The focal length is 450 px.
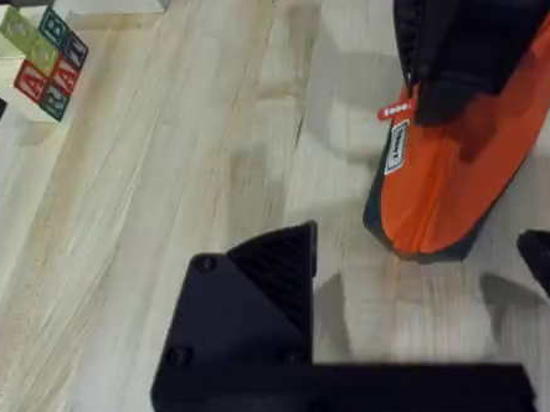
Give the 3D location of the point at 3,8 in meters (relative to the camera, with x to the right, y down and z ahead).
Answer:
(-0.226, -0.166, 0.403)

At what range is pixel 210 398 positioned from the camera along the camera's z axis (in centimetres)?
10.8

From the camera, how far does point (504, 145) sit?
274 millimetres

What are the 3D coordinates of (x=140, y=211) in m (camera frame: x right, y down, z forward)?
(-0.111, 0.005, 0.391)

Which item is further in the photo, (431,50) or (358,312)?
(358,312)

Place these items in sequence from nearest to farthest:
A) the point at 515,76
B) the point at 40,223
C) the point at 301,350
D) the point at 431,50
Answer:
1. the point at 301,350
2. the point at 431,50
3. the point at 515,76
4. the point at 40,223

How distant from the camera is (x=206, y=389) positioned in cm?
11.1

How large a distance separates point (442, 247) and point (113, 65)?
0.37 metres

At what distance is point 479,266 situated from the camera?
295 millimetres

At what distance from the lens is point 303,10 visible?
43.3 cm

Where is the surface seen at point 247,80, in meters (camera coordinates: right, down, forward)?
(-0.024, -0.115, 0.417)

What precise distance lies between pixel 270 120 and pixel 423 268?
7.10 inches

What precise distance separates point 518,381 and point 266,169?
29.2cm

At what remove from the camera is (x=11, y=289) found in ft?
1.30

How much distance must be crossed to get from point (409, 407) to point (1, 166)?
18.39 inches

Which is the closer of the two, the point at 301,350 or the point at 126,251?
the point at 301,350

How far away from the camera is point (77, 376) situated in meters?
0.35

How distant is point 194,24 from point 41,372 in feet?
1.11

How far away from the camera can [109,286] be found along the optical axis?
37.0 centimetres

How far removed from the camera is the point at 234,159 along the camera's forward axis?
0.39m

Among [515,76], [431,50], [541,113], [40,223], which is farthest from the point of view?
[40,223]

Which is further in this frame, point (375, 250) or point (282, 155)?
point (282, 155)

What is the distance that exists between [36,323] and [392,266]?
0.28 meters
